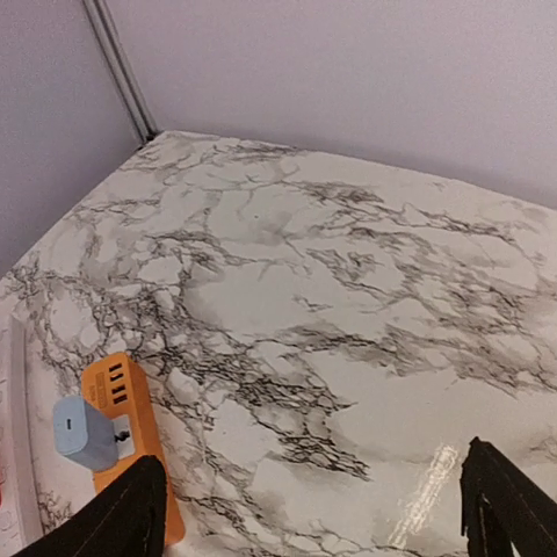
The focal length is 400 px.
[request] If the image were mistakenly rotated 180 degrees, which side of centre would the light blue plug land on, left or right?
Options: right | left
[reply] right
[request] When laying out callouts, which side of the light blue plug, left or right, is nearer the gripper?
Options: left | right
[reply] right
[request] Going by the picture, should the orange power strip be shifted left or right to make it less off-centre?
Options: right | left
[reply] right
